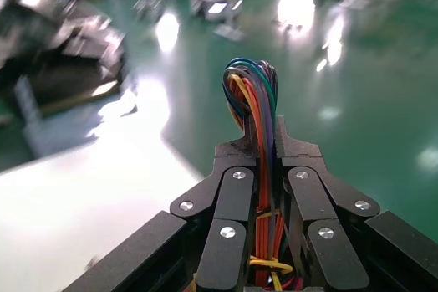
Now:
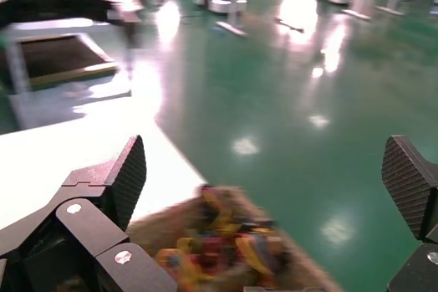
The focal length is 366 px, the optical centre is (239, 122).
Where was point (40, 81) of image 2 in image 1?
[49, 109]
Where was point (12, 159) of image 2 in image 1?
[30, 189]
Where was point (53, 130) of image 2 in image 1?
[66, 157]
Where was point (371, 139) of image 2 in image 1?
[381, 128]
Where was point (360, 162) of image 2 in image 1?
[372, 152]
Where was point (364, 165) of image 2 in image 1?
[376, 154]
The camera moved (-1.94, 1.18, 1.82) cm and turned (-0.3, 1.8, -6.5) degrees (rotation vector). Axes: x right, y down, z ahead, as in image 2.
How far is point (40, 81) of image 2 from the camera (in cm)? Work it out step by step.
Match in image 1: (49, 109)
Lens distortion: small
Corrected for the turn = (49, 109) rotated by (0.3, -1.8, 6.5) degrees = (37, 84)
Parallax in x = 37 - 40 = -3 px, too small to triangulate
Depth by eye ≈ 167.0 cm
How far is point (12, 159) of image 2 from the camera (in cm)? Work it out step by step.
Match in image 1: (30, 189)
Lens distortion: small
Corrected for the turn = (30, 189) rotated by (0.3, -1.8, 6.5) degrees = (8, 163)
Parallax in x = 8 - 12 = -4 px, too small to triangulate
Depth by eye ≈ 88.1 cm
